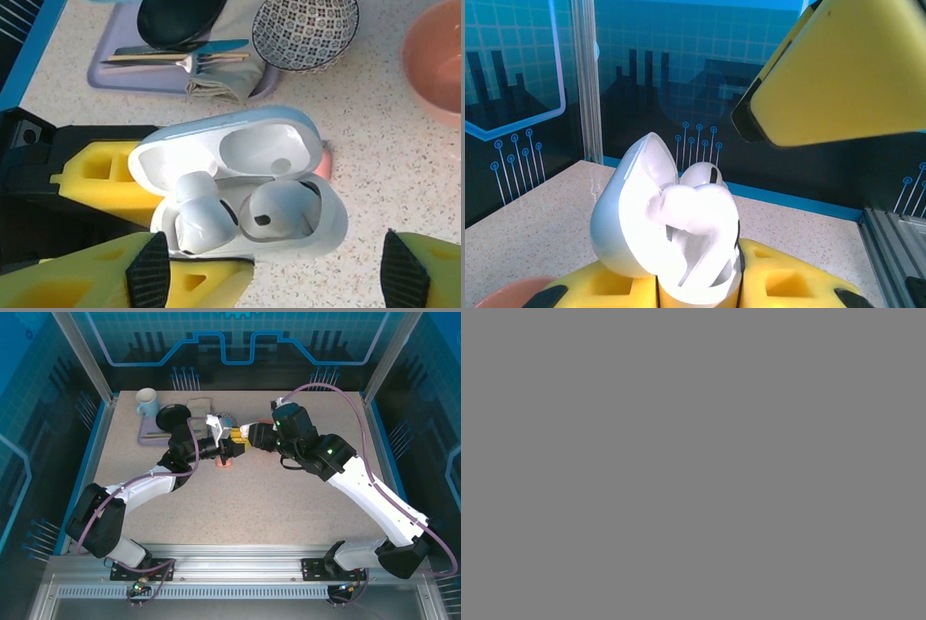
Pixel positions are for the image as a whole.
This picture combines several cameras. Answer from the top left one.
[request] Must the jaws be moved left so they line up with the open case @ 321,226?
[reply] no
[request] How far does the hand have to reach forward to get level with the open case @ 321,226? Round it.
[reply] 1 in
